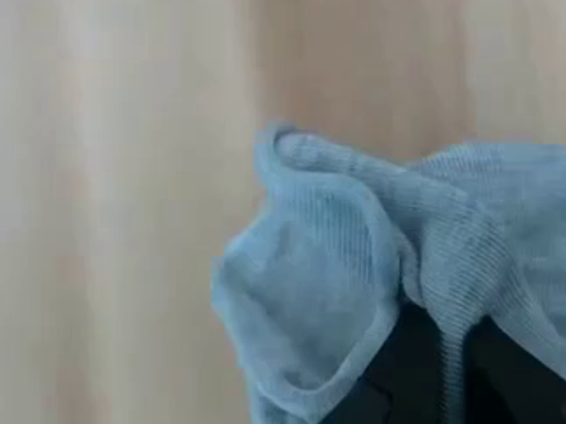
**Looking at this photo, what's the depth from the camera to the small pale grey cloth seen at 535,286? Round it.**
0.11 metres

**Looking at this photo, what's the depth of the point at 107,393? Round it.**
0.15 metres

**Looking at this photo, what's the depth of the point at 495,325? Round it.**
0.09 metres

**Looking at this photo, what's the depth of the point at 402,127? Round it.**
0.13 metres

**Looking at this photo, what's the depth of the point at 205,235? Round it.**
0.15 metres

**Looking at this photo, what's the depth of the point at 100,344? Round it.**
0.15 metres

